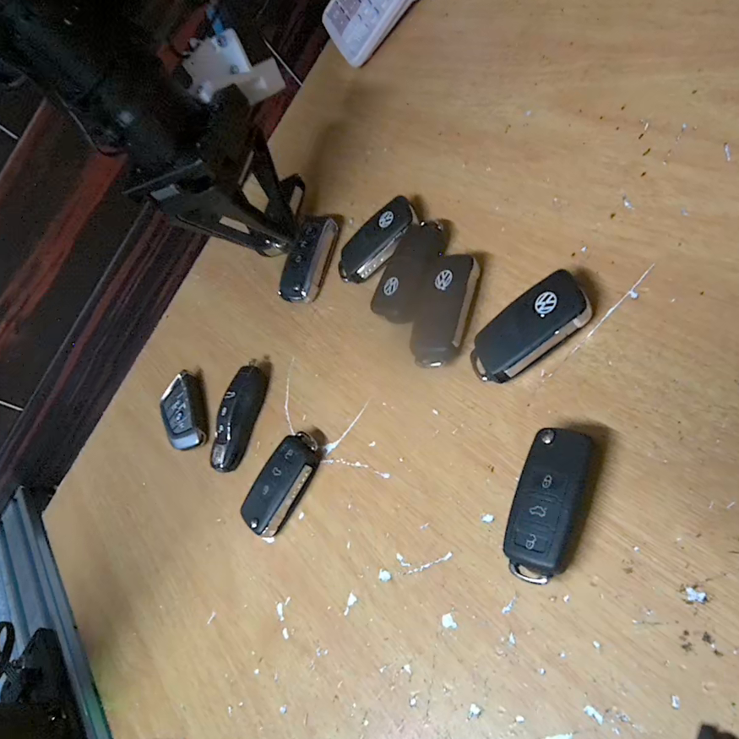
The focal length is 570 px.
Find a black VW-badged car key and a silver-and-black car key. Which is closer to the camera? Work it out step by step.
Black VW-badged car key: at (365, 254), depth ≈ 40.5 cm
Silver-and-black car key: at (551, 311), depth ≈ 29.5 cm
Comparison: 29.5 < 40.5
Closer to the camera: silver-and-black car key
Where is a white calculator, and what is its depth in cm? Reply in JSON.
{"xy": [359, 25], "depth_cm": 51.9}
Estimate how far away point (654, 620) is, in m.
0.235
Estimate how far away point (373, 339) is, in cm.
39.1
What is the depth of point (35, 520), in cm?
59.7
